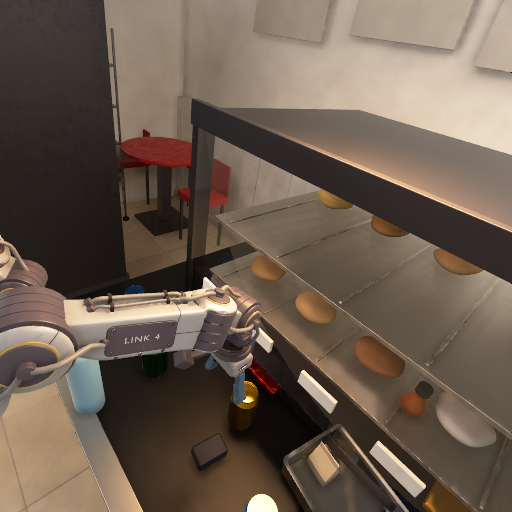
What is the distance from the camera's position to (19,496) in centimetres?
131.7

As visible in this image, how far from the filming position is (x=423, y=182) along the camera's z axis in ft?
1.884

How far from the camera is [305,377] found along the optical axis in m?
0.735

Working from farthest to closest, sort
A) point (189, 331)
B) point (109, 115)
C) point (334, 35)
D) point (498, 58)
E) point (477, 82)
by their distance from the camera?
1. point (334, 35)
2. point (109, 115)
3. point (477, 82)
4. point (498, 58)
5. point (189, 331)

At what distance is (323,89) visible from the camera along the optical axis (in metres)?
2.135

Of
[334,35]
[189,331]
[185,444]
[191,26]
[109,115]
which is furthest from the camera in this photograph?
[191,26]

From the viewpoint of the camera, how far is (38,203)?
1718mm

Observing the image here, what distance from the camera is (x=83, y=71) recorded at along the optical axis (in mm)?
1554

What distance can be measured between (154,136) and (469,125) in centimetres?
281.8

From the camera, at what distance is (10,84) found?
1403 mm

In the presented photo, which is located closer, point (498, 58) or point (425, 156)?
point (425, 156)

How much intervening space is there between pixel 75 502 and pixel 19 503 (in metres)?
0.213

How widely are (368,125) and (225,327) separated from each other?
0.856 m

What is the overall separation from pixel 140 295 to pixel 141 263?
2452 mm

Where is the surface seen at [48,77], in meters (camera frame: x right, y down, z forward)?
(-0.958, -0.824, 1.477)

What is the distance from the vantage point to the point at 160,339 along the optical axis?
387mm

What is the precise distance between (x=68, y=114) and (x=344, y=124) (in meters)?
1.406

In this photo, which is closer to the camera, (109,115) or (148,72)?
(109,115)

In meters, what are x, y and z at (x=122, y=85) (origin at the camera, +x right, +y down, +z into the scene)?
(-1.211, -1.547, 2.904)

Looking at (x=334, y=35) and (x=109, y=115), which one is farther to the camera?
(x=334, y=35)

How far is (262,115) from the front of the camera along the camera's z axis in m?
0.856

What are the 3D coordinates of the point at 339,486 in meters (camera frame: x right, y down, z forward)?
(0.187, 0.515, 0.715)

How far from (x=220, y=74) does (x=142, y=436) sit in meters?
2.904
